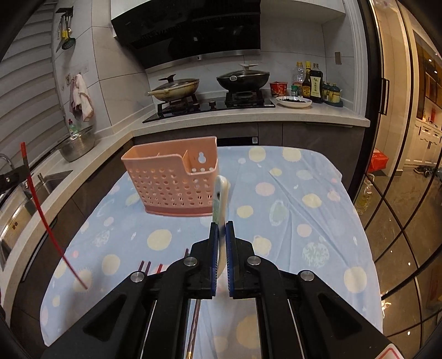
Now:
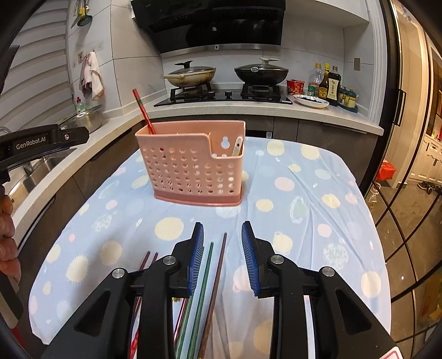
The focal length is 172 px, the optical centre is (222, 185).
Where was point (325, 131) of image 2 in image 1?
[309, 130]
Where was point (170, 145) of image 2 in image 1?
[150, 166]
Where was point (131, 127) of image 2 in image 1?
[123, 145]
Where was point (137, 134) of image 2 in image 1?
[122, 158]
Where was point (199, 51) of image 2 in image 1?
[182, 63]
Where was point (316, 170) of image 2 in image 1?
[298, 172]
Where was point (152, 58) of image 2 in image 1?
[137, 75]
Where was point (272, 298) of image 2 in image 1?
[253, 299]
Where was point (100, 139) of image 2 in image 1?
[94, 159]
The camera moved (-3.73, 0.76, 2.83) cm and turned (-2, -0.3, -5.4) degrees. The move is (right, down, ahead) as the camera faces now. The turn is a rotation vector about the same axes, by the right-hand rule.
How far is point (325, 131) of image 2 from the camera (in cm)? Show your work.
In image 1: (309, 130)
Lens distortion: too large to triangulate
Depth ≈ 69.0 cm
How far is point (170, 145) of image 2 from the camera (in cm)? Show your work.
In image 1: (150, 166)
Lens distortion: small
With the camera's turn undone = (150, 166) rotated by (2, 0.3, 5.4) degrees = (153, 153)
Parallax in x = 153 - 170 = -17 px
Pixels from centre = 153 - 222 = -69 px
Depth = (focal length · move right - pixels from centre · move ahead) / parallax = (172 · (-3.73) - (-69) · 2.83) / (-17) = (-641.56 - (-195.27)) / (-17) = -446.29 / (-17) = 26.3 cm
